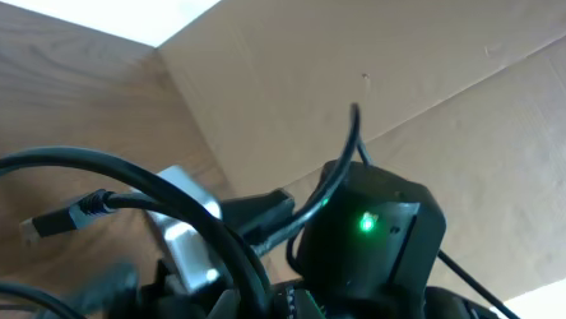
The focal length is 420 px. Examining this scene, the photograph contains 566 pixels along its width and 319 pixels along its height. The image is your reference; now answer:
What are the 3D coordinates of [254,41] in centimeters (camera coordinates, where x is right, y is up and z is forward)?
(-6.2, 25.0, 88.1)

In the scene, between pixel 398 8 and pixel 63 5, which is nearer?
pixel 63 5

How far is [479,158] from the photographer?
80.7cm

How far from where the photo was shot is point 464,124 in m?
0.81

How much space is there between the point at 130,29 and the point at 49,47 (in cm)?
24.1

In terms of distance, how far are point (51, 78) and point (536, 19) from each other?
81.4 cm

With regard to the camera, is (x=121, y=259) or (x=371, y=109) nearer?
(x=121, y=259)

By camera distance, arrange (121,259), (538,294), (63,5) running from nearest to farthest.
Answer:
(121,259)
(63,5)
(538,294)

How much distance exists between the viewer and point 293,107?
2.874 ft

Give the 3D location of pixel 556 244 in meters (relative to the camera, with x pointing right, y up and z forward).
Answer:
(0.514, -0.160, 0.791)

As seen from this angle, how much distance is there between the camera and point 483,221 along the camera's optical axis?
0.81 metres

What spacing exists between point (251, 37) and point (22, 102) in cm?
50.7

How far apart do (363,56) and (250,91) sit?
245 mm

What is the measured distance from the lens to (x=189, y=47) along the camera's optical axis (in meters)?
0.91

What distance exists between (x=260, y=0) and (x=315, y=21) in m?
0.12

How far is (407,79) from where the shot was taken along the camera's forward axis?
823 mm

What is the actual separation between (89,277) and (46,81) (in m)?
0.27

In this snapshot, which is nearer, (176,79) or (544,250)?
(544,250)

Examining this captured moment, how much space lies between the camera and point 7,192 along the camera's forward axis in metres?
0.40

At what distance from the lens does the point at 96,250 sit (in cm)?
46.8

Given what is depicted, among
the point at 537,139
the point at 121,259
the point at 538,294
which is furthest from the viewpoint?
the point at 538,294

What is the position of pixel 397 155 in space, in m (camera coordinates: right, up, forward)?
(0.227, 0.009, 0.839)

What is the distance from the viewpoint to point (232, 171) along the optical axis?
36.10 inches
